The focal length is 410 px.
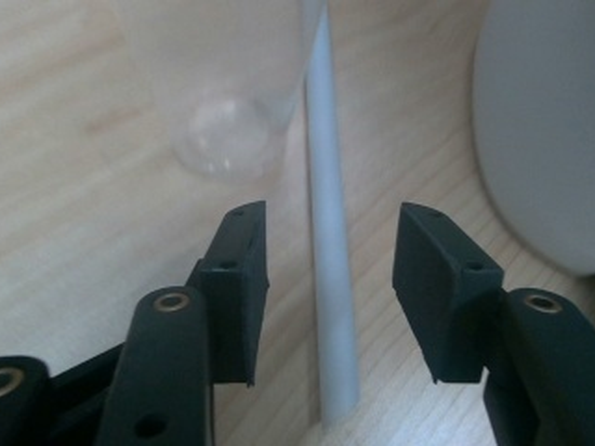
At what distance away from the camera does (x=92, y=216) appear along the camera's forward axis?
148 millimetres

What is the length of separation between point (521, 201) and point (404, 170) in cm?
4.6

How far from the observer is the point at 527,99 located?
0.146m

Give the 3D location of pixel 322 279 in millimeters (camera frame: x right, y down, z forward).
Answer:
(9, 20, 144)

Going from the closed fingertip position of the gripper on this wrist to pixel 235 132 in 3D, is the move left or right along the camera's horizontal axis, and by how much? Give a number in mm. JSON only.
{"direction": "left", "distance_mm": 31}

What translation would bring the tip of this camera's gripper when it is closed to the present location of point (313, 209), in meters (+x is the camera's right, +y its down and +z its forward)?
(-0.003, -0.013, 0.044)

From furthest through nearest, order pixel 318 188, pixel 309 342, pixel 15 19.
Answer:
pixel 15 19
pixel 318 188
pixel 309 342

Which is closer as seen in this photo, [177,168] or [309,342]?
[309,342]

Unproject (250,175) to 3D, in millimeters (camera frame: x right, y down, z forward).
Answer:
(-19, -19, 162)

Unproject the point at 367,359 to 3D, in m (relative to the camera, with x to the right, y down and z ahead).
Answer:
(0.024, 0.047, 0.137)

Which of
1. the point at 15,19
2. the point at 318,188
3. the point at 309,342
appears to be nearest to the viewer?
the point at 309,342

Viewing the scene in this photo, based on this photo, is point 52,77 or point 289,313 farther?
point 52,77

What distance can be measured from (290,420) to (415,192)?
0.100m

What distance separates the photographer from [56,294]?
0.444 feet

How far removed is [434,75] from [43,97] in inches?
6.98

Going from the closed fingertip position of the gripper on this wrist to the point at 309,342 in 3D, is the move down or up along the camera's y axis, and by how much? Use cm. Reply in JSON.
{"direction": "down", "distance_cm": 3.3}

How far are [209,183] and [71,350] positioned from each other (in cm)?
7.5

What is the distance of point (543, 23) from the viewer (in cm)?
13.7

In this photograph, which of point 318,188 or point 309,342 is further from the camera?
point 318,188

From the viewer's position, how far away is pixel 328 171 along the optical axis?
16.2 cm

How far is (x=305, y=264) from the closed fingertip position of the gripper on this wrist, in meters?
0.037

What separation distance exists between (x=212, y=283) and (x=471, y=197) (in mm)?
132

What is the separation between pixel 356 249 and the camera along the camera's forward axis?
0.154m

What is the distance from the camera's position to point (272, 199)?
0.159 meters

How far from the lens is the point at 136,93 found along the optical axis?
6.84 inches

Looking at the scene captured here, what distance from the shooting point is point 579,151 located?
0.126 meters

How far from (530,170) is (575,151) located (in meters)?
0.020
